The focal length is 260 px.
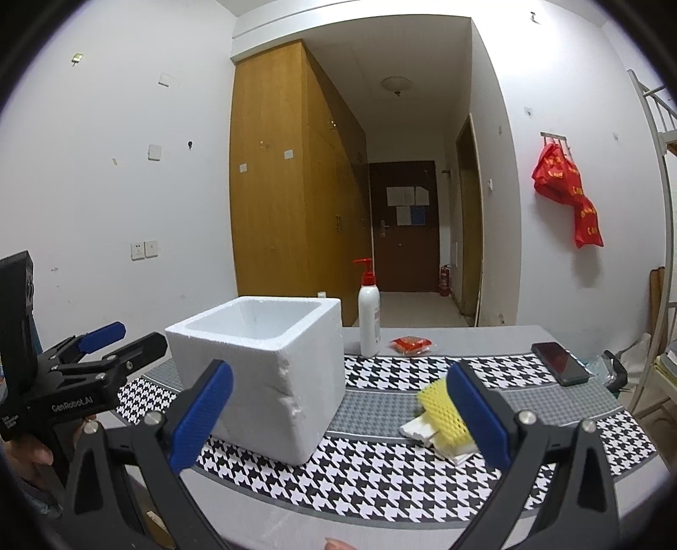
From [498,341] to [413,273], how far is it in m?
3.522

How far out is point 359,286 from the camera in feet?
10.198

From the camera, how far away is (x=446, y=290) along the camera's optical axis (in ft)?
11.874

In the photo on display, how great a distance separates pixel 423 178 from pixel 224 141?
118.43 inches

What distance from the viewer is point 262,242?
1680mm

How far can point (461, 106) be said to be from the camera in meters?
1.907

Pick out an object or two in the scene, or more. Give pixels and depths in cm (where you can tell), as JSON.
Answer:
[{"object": "yellow foam net", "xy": [442, 413]}, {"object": "dark phone", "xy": [560, 363]}, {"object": "box", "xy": [262, 372], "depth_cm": 22.4}, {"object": "red packet", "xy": [411, 344], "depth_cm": 51.9}]

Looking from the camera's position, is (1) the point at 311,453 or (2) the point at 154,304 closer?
(1) the point at 311,453

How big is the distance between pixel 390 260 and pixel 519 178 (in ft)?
9.660

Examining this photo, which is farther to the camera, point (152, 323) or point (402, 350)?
point (152, 323)

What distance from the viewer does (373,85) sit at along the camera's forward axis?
2.104 meters

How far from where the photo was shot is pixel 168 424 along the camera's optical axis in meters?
0.063

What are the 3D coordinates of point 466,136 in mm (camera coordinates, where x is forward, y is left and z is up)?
(2003, -1255, 1485)

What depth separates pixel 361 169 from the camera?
3236mm

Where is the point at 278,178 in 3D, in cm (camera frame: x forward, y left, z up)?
(155.1, 39.3, 71.1)

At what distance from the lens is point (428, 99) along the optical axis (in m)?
2.297

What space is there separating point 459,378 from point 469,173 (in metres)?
2.940

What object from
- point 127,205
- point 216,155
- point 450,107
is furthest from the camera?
point 450,107
